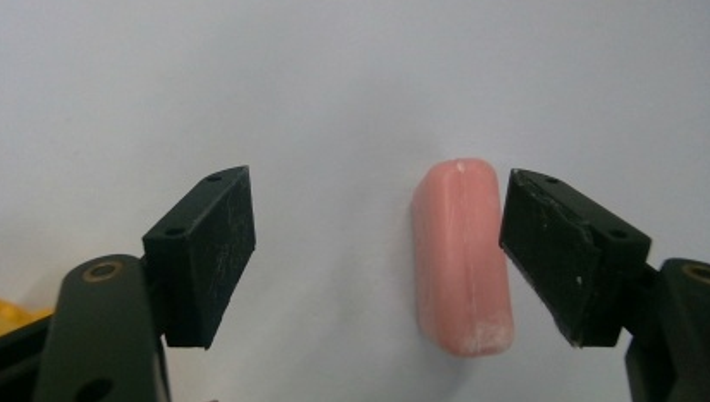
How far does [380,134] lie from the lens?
213 mm

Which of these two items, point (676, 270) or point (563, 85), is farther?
point (563, 85)

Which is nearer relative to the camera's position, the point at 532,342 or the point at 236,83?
the point at 532,342

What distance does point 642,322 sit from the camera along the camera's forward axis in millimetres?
70

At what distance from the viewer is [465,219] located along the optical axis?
0.482 ft

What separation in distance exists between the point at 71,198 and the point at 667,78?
352 mm

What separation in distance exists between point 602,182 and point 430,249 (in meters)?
0.123

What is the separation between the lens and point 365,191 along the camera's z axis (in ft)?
0.674

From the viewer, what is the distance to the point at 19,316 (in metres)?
0.166

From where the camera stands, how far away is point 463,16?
0.230 meters

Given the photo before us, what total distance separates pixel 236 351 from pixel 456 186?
134 mm

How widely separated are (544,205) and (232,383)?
0.167 metres

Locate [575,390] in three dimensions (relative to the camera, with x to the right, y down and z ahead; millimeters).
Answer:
(108, 94, 182)

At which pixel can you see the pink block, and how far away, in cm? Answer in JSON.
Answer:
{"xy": [461, 253], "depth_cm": 14.4}

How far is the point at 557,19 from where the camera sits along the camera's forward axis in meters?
0.230

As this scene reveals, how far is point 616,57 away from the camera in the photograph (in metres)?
0.224

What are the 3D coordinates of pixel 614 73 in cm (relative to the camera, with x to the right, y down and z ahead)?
(15.6, -7.7, 22.2)

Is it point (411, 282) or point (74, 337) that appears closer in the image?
point (74, 337)
